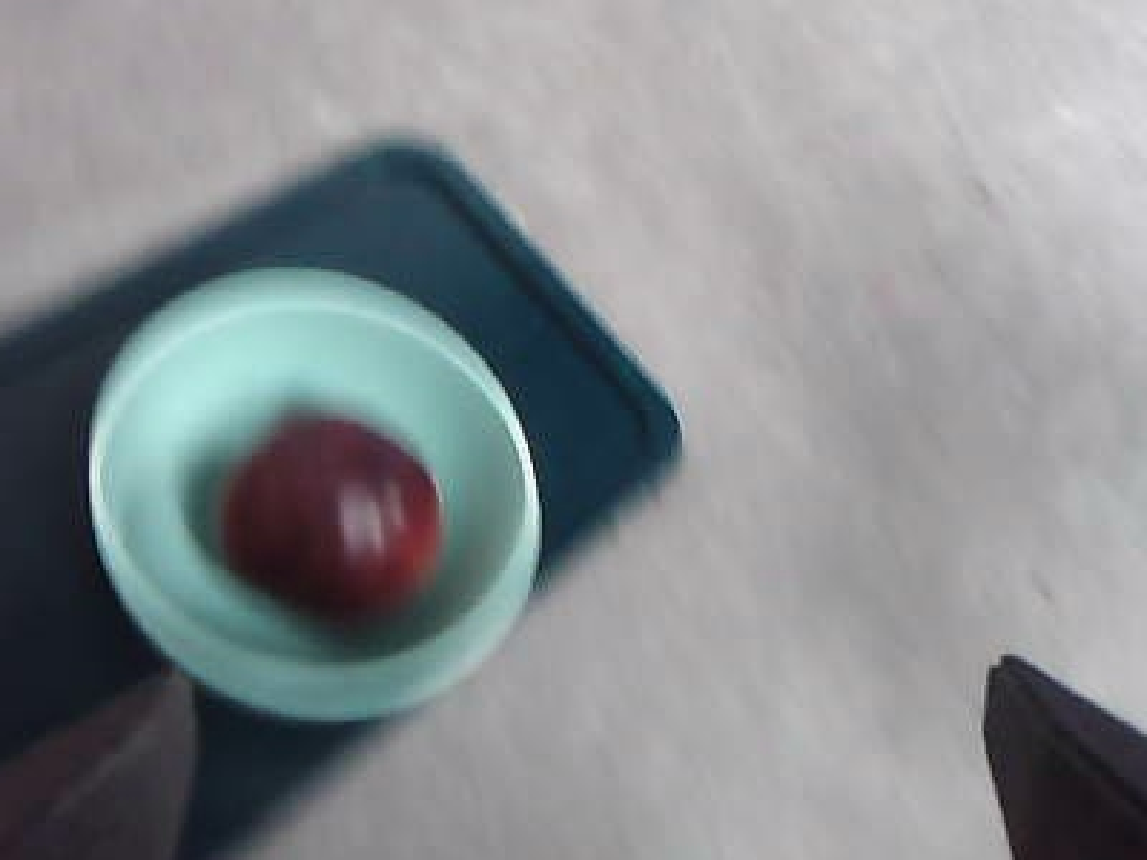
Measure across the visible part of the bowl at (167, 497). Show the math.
Physical size ≈ 12.3 cm
Opposite edges: (93, 495), (537, 495)
Apparent size = 537 - 93 = 444 px
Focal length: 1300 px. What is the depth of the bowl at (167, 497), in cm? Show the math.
Distance = focal length · physical size / apparent size = 1300 · 12.3 / 444 = 36.0 cm
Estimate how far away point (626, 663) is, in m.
0.43
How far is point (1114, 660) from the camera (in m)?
0.51
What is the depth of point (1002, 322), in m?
0.58
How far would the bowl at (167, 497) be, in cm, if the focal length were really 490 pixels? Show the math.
Distance = focal length · physical size / apparent size = 490 · 12.3 / 444 = 13.6 cm
